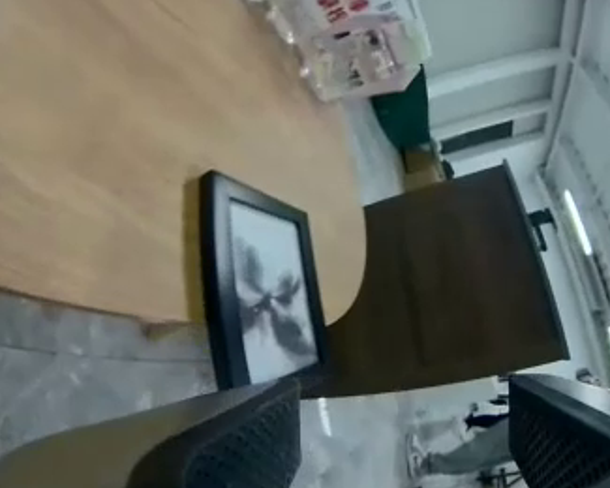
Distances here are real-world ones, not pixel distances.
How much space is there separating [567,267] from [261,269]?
5.052m

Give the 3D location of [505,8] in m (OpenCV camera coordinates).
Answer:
(1.986, -2.716, 2.047)

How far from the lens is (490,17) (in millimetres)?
2207

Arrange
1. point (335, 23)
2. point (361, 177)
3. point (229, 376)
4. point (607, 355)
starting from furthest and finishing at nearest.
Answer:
point (607, 355), point (361, 177), point (335, 23), point (229, 376)

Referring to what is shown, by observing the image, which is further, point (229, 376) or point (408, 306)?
point (408, 306)

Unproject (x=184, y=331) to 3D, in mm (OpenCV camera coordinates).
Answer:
(-279, 194, 656)

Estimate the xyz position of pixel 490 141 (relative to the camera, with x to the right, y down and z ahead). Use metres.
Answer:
(2.978, -1.767, 3.843)

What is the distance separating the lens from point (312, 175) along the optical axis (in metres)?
0.344

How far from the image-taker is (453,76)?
117.04 inches

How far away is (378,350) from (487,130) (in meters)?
4.573

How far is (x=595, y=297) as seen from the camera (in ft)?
9.028

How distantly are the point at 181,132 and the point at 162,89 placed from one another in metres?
0.033

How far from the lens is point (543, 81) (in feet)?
9.117

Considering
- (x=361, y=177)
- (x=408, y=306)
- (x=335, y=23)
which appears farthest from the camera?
(x=361, y=177)

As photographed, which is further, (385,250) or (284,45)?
(385,250)

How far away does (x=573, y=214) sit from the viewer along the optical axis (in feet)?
10.131

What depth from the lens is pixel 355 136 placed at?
2175 mm

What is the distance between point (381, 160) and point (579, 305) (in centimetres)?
383.6

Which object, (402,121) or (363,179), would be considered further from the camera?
(402,121)

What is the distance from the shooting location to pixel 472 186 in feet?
1.865

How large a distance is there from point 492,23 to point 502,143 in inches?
83.27

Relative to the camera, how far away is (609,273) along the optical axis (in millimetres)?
2571

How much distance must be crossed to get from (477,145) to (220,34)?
4940 mm
